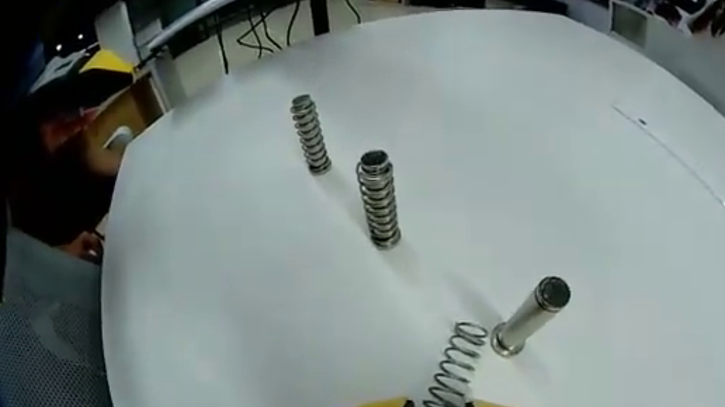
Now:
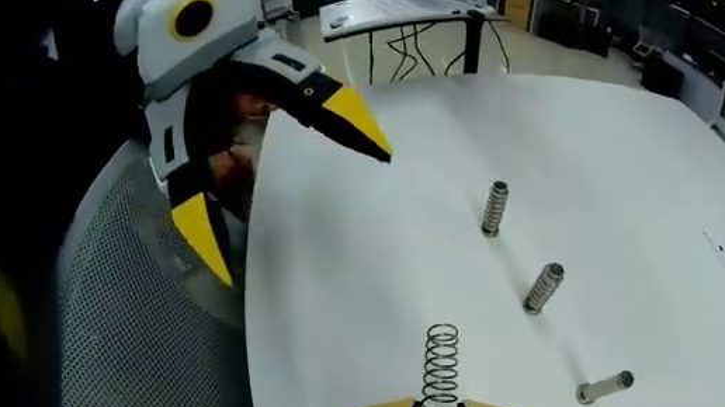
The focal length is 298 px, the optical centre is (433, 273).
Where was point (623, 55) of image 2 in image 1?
[501, 2]
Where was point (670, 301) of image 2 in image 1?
[599, 185]
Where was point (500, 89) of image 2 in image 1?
[352, 41]
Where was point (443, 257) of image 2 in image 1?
[265, 214]
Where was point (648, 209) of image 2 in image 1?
[538, 99]
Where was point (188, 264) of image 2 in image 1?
[54, 315]
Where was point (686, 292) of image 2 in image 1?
[617, 173]
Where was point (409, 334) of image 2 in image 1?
[232, 322]
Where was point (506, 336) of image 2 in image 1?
[354, 286]
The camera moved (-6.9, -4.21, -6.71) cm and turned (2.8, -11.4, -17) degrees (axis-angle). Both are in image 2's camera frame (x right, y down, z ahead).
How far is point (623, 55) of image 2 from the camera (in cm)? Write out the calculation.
Match in image 1: (501, 2)
Lens distortion: too large to triangulate
Depth ≈ 296.5 cm
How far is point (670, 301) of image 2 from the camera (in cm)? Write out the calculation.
Match in image 1: (599, 185)
Lens distortion: too large to triangulate
Depth ≈ 23.8 cm
